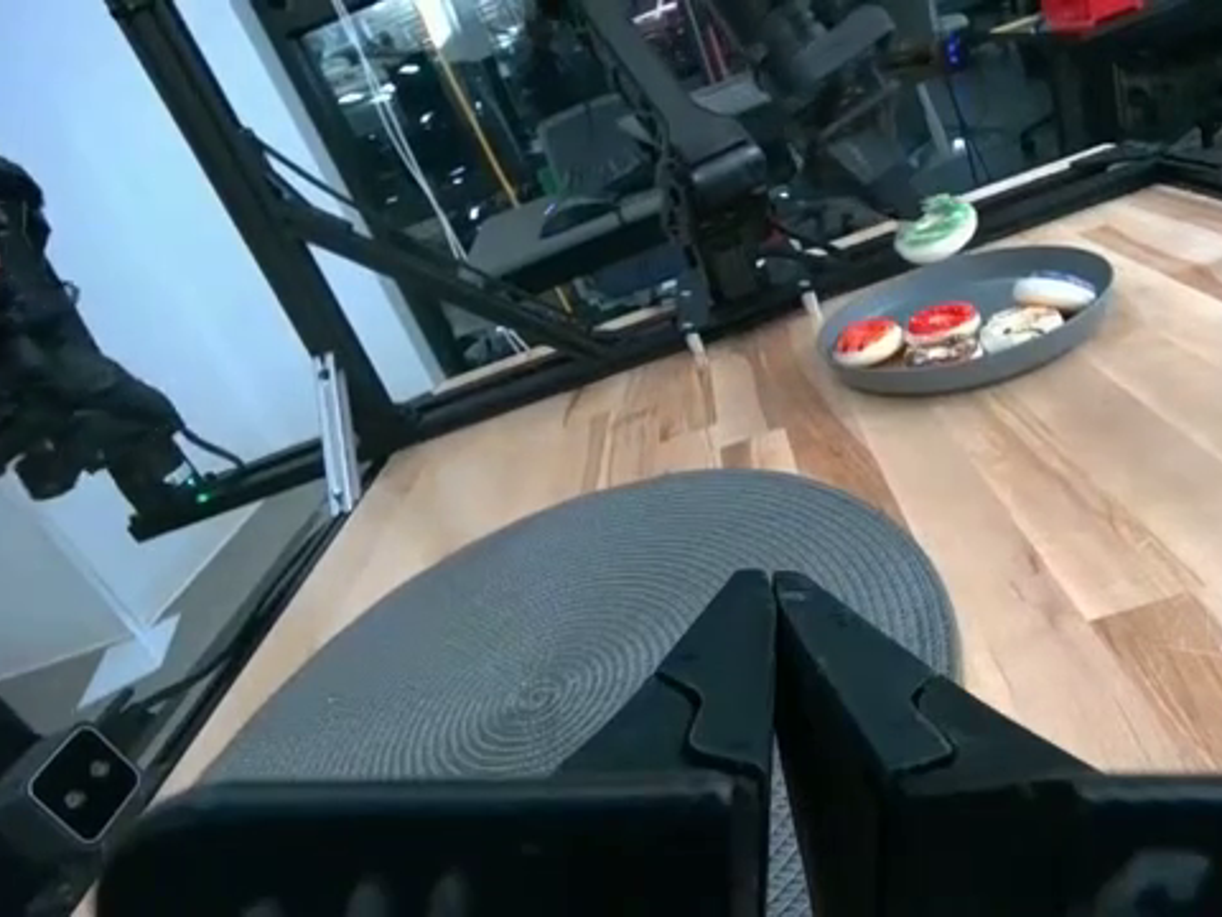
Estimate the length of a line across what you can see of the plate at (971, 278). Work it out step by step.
Real size ≈ 18.8 cm
Edge pixels: (818, 351), (1107, 293)
Size in pixels = √((1107 − 818)² + (351 − 293)²) = 295 px
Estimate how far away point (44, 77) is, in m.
2.579
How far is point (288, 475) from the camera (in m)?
0.765
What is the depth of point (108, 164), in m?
2.725
